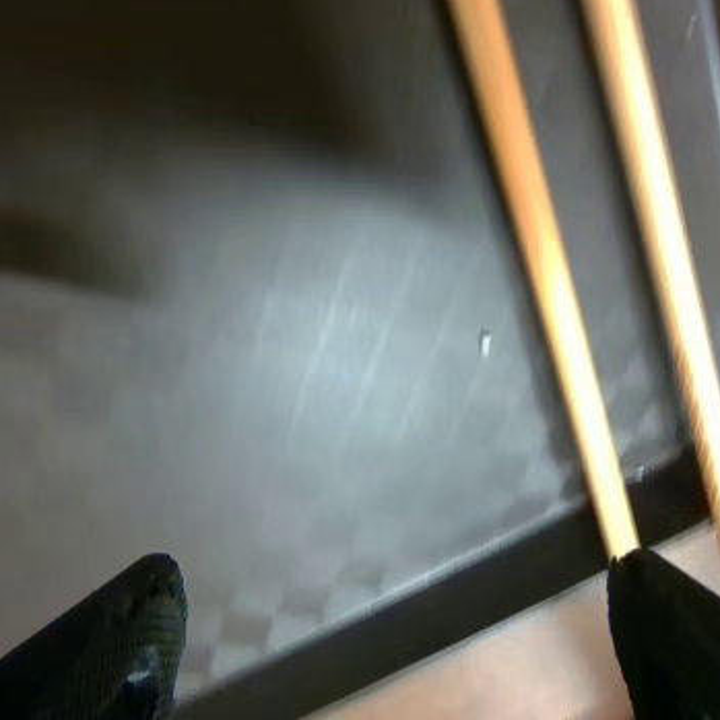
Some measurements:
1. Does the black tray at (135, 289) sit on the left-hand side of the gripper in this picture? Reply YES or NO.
YES
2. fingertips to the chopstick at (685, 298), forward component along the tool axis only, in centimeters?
Approximately 6.7 cm
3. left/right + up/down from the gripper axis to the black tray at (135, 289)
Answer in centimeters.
5.0 cm to the left, 2.6 cm up
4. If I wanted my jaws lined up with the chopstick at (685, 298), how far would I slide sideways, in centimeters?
6.4 cm to the right
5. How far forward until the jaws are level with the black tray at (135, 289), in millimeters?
Approximately 50 mm
